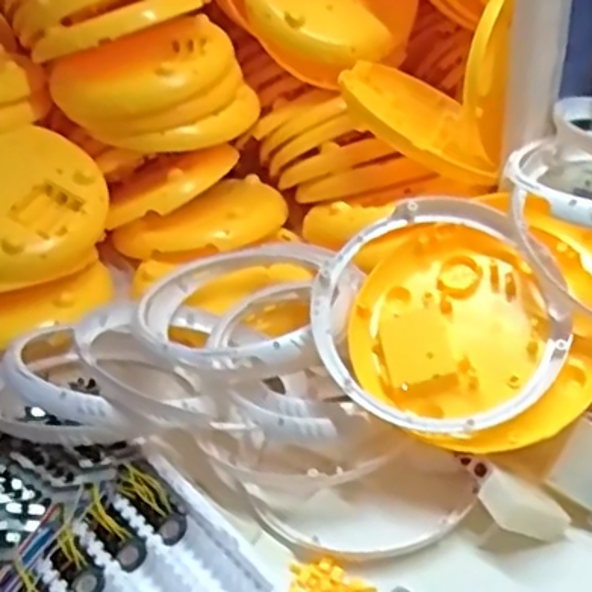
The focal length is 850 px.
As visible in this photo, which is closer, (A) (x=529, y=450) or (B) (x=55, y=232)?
(A) (x=529, y=450)

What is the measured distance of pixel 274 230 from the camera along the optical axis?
865 mm

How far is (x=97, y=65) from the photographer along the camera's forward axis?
0.786 m

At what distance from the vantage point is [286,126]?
0.904 metres

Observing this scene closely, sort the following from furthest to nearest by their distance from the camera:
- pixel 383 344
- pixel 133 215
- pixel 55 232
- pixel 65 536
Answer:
pixel 133 215, pixel 55 232, pixel 383 344, pixel 65 536

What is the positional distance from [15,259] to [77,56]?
0.192m

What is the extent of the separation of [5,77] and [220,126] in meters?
0.214

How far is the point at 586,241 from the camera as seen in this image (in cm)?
66.4

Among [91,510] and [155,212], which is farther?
[155,212]

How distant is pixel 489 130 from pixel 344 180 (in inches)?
6.48

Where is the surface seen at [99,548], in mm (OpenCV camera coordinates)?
(-131, 169, 574)

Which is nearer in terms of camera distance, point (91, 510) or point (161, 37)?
point (91, 510)

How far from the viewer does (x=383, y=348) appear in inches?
25.23

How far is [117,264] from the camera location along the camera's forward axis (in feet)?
2.840

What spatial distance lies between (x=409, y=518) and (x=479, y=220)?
233 mm

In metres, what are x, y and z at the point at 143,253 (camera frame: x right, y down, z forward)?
(-0.150, -0.042, 0.836)

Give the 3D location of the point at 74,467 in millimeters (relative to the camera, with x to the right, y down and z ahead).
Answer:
(-157, 121, 607)

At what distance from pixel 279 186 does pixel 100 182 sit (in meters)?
0.197

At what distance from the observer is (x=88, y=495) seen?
595 millimetres

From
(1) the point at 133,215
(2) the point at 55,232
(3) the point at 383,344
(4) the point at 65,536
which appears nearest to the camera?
(4) the point at 65,536

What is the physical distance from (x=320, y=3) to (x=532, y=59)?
251 millimetres

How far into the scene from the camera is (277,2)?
83.3cm

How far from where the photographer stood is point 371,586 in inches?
22.36
